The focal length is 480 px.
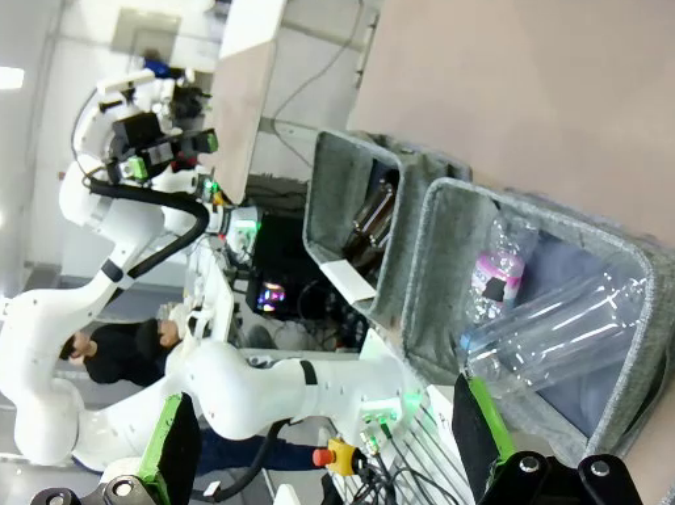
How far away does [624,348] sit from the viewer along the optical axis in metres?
0.378

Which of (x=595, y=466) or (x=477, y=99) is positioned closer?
(x=595, y=466)

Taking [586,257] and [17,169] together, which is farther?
[17,169]

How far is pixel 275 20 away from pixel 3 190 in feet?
10.933

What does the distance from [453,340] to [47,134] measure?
5313 millimetres

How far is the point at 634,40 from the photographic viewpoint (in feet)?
1.279

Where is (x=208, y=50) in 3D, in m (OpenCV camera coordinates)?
(-1.424, -2.308, 4.947)

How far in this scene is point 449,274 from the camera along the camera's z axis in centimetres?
55.6

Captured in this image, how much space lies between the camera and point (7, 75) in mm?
3111

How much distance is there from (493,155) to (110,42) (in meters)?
5.194

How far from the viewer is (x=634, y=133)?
1.293 feet

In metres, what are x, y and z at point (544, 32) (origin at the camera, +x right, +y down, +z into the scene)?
(0.255, -0.272, 0.506)

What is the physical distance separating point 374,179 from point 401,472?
0.556 meters

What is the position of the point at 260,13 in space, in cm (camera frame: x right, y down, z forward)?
(-30.2, -99.3, 179.3)

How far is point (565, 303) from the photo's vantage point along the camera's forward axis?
0.450 meters

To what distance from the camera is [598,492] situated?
8.5 centimetres

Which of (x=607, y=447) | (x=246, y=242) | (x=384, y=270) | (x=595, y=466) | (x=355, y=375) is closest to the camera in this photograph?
(x=595, y=466)

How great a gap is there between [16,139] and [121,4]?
1904 millimetres

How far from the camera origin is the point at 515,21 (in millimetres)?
551

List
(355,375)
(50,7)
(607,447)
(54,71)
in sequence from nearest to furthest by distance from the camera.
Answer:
(607,447) → (355,375) → (50,7) → (54,71)

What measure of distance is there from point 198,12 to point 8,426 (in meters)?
4.554

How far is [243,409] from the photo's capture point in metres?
0.744

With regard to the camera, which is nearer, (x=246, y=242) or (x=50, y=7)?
(x=246, y=242)
